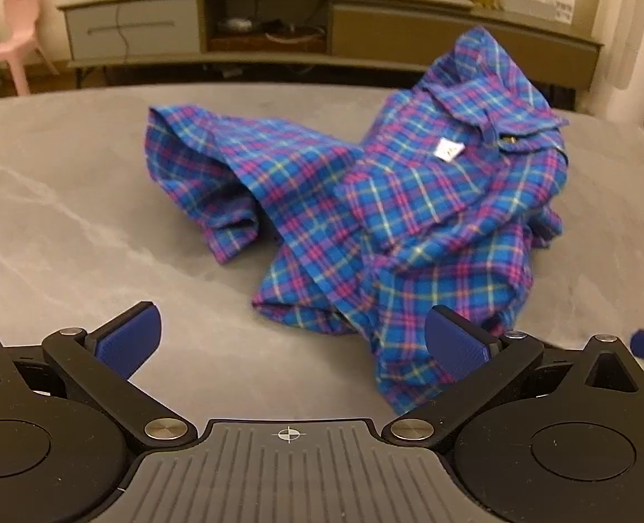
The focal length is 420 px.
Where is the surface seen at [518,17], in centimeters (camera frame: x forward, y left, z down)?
(151.0, -90.2, -105.6)

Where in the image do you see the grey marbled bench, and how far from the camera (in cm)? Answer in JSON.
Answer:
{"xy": [6, 209], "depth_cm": 44.4}

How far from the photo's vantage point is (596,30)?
148.4 cm

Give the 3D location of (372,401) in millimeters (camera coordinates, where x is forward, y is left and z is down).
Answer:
(319, -41, 110)

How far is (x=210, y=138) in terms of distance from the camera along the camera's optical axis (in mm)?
352

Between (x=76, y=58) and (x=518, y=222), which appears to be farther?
(x=76, y=58)

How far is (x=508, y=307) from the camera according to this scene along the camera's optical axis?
0.821 feet

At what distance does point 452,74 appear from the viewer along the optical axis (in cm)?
45.8

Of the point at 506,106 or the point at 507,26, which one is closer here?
the point at 506,106

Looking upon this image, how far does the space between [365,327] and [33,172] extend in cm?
51.6

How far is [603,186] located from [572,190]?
0.08 meters

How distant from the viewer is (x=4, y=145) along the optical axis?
54.4 cm

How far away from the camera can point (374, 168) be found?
1.028ft

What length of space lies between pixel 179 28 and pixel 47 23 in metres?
0.92

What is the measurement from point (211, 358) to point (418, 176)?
0.22m

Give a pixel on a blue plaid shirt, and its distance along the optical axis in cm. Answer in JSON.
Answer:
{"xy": [396, 197], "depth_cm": 29.1}

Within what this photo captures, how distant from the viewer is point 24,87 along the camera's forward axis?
1566 millimetres

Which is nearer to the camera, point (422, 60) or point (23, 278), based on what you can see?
point (23, 278)

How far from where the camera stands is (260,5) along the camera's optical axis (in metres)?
1.57
